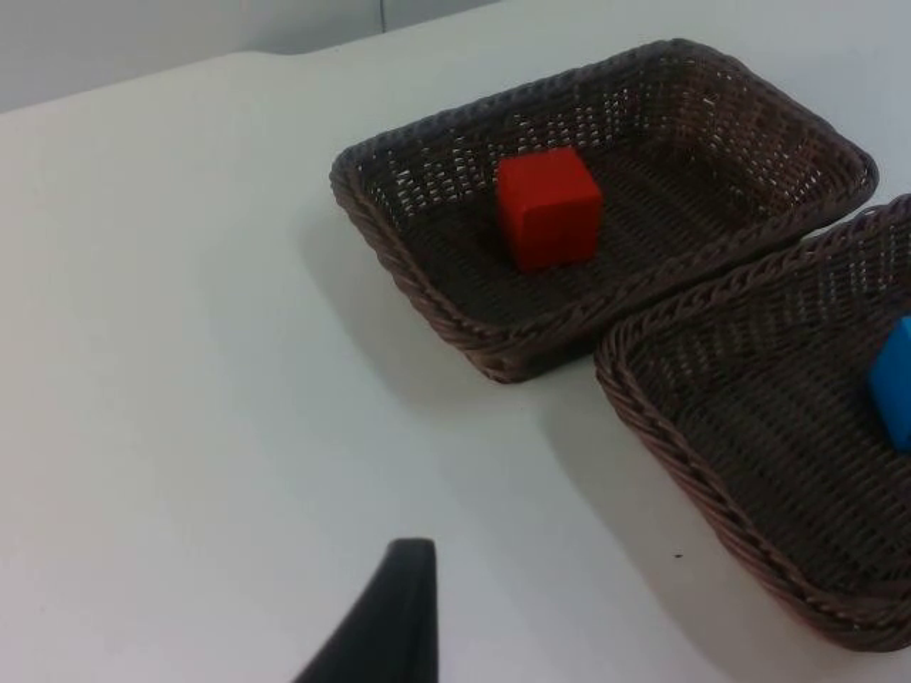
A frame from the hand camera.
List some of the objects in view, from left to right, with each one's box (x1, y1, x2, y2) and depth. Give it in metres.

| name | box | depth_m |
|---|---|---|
| brown wicker basket | [330, 40, 877, 381] | 0.608 |
| red cube | [497, 148, 602, 272] | 0.503 |
| brown wicker basket | [596, 195, 911, 650] | 0.486 |

